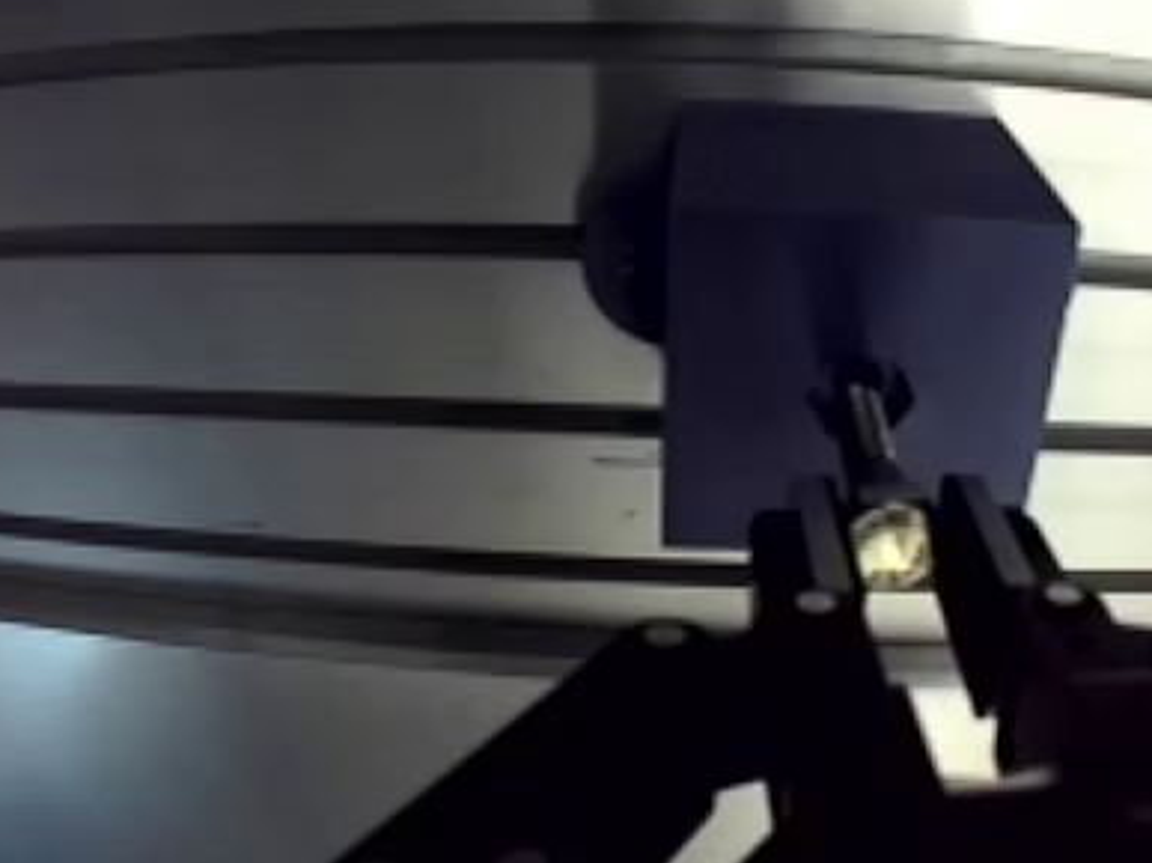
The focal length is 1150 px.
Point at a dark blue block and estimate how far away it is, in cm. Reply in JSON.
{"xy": [870, 230], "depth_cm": 19.7}
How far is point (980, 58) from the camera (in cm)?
25.2
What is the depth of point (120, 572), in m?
0.337
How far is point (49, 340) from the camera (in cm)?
29.2
